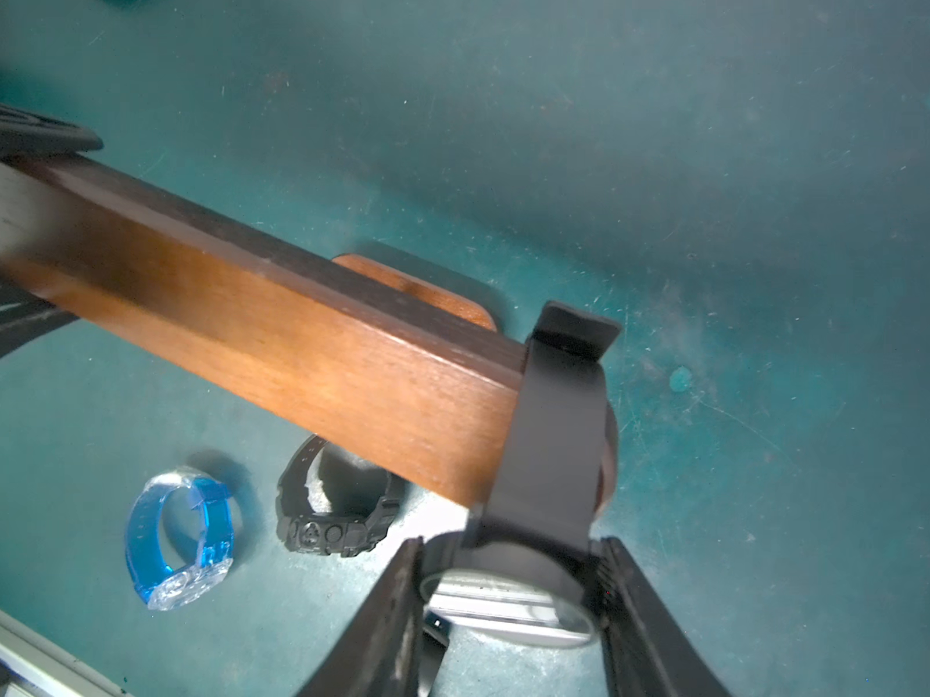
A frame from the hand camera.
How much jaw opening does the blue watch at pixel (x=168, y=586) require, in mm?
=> 72 mm
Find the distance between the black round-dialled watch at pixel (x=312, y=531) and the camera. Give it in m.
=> 0.217 m
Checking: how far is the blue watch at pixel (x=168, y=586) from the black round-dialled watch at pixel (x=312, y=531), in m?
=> 0.111 m
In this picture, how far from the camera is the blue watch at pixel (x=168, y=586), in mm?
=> 239 mm
